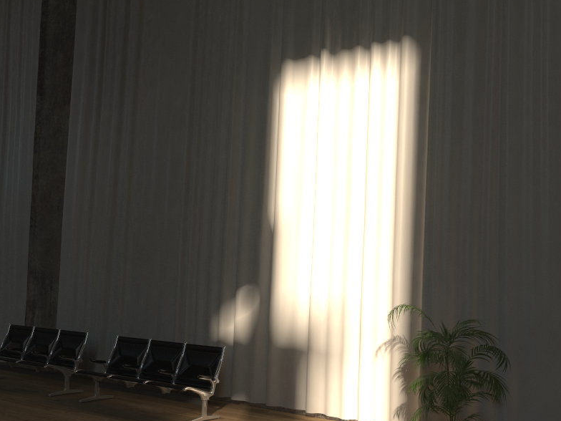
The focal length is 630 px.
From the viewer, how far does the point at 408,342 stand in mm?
6870

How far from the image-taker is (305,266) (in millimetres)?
7682

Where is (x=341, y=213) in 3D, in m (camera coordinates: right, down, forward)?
(0.72, 0.04, 7.52)

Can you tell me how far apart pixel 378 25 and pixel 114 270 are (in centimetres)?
514

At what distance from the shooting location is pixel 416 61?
7299 mm

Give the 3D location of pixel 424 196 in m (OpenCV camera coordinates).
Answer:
(1.56, -0.14, 6.90)

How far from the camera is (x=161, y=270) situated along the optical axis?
8.95m

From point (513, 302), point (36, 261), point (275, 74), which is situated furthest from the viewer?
point (36, 261)

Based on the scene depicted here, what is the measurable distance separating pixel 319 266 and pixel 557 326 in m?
2.68

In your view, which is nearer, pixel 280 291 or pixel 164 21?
pixel 280 291

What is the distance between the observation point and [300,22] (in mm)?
8191

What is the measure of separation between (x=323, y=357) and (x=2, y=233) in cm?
676

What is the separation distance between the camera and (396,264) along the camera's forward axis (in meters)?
6.99

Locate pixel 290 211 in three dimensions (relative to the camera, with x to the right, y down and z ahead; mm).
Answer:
(119, 18, 7905)

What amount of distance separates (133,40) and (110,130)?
4.58ft

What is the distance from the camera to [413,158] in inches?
281

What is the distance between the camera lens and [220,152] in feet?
28.2

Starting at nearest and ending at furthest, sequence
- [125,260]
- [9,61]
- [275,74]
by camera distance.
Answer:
[275,74], [125,260], [9,61]

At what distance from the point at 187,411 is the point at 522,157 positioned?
4725 mm

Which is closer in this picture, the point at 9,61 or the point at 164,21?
the point at 164,21

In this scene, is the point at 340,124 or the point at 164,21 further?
the point at 164,21

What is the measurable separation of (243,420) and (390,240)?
2.67 metres

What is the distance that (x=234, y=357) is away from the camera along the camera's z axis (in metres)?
7.98
